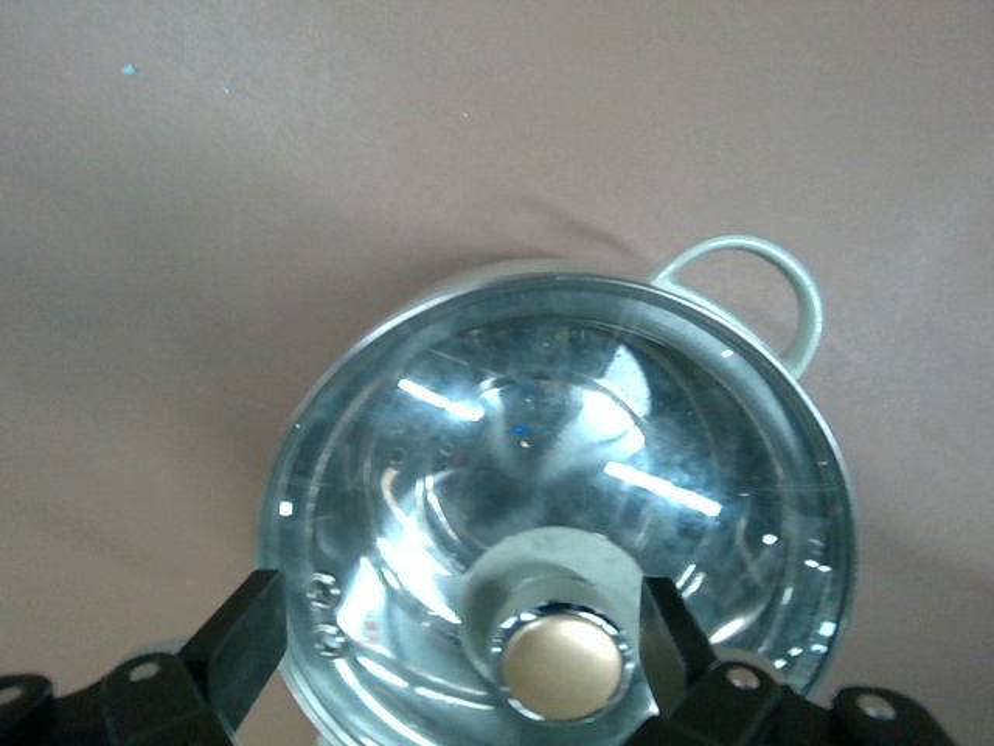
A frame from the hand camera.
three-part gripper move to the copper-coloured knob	right 2.9 centimetres, then down 2.8 centimetres, then forward 2.0 centimetres
